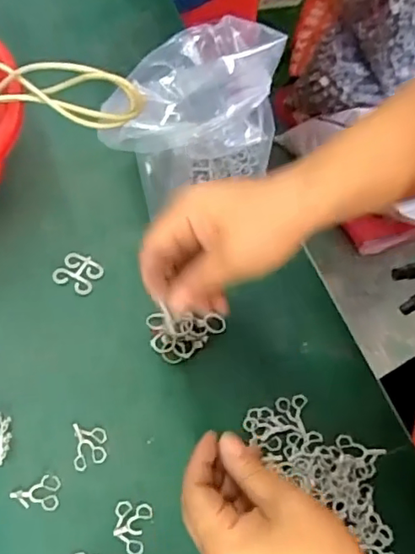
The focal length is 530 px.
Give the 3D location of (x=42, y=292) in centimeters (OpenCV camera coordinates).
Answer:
(-14.2, 1.5, 43.8)

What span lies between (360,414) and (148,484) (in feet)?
0.569

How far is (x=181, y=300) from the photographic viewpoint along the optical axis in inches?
13.86

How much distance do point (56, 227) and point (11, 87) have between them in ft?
0.404

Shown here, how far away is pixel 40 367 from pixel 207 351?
135 mm

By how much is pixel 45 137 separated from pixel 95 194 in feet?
0.261

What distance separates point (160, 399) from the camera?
1.328 ft

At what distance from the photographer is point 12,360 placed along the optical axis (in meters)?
0.401

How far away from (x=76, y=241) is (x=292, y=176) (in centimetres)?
21.1

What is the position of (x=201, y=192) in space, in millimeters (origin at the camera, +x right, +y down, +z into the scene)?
(-7, -49, 337)

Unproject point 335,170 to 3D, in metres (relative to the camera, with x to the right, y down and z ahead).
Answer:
(0.069, -0.058, 0.333)

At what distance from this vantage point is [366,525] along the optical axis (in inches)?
14.93

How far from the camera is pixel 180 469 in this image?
1.250 feet

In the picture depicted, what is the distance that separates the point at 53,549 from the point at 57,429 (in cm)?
8.5

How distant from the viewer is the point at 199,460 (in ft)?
0.986

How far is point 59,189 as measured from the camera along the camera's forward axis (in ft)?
1.635

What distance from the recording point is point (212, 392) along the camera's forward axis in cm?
41.5

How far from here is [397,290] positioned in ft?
4.120
